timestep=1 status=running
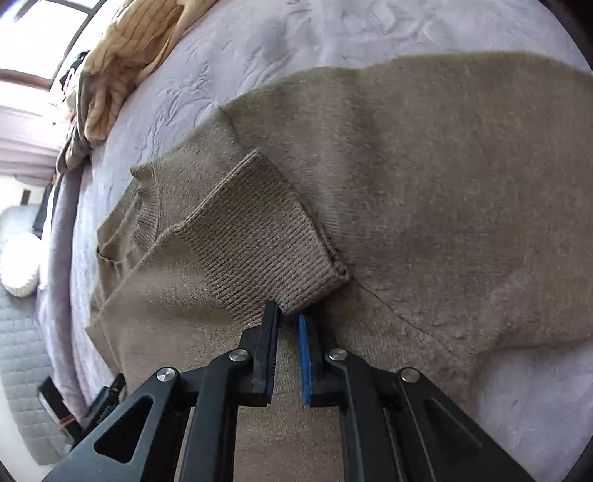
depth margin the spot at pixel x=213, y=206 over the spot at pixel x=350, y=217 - 2.7 cm.
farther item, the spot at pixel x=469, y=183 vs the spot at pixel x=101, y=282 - The spot at pixel x=101, y=282.
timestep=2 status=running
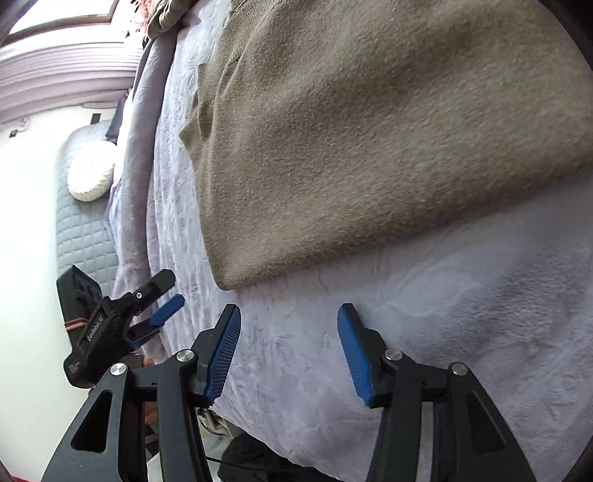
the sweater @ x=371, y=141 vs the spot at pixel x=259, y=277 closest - The sweater @ x=371, y=141.
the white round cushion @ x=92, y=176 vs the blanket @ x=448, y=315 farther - The white round cushion.
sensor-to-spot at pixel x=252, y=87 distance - 16.5 cm.
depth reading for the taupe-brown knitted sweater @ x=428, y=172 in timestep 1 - 8.5 cm.
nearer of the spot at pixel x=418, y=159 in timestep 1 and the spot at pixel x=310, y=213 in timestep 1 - The spot at pixel x=418, y=159 in timestep 1.
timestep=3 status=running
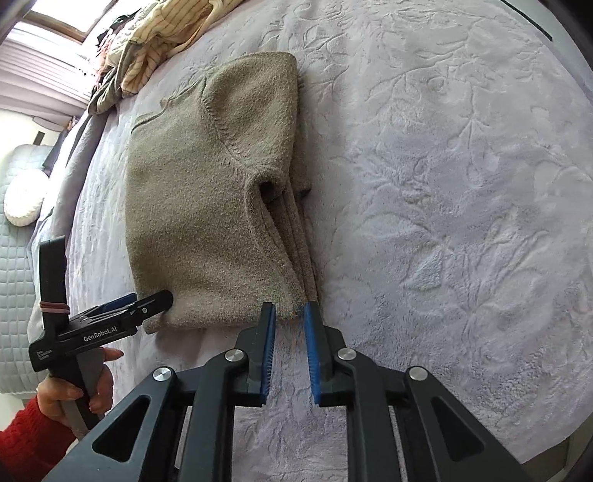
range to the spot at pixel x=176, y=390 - 6.0 cm.
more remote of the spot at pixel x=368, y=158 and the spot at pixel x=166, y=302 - The spot at pixel x=166, y=302.
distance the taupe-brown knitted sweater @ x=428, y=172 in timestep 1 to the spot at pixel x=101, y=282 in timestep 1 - 33.4 cm.
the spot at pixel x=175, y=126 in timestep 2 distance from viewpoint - 32.3 cm.
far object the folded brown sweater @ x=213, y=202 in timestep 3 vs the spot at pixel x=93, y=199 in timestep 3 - The spot at pixel x=93, y=199 in timestep 3.
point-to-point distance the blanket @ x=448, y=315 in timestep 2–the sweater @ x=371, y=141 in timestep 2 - 8.2 cm.
